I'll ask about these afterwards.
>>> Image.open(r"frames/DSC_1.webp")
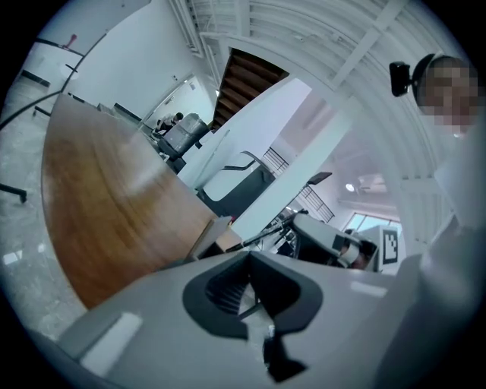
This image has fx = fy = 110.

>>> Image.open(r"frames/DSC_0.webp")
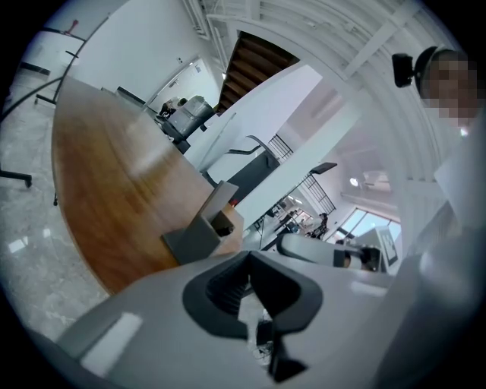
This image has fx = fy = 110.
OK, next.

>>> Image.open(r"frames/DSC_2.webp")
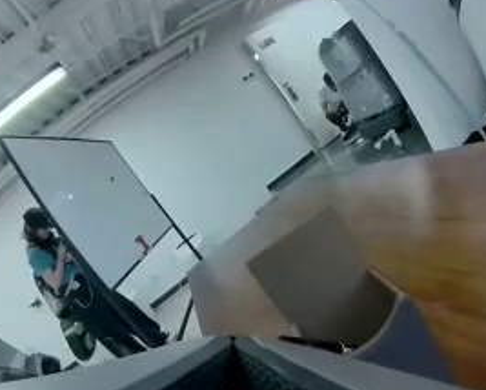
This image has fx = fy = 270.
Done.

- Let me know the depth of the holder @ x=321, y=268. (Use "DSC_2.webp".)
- Roughly 0.20 m
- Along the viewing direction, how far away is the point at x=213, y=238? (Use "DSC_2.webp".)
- Roughly 3.63 m
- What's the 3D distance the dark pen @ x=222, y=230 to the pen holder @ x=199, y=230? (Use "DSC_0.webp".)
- Roughly 0.04 m
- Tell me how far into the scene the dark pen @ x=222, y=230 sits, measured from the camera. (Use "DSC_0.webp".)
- Roughly 0.16 m
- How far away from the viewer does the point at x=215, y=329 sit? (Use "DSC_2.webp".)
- Roughly 0.49 m
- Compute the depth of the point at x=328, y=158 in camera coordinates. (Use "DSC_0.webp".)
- Roughly 5.44 m
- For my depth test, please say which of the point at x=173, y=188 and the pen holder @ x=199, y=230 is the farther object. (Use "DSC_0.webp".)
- The point at x=173, y=188
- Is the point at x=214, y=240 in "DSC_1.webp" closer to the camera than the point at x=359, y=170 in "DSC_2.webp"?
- Yes
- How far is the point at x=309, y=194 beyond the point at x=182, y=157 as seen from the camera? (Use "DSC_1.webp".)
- Roughly 4.66 m
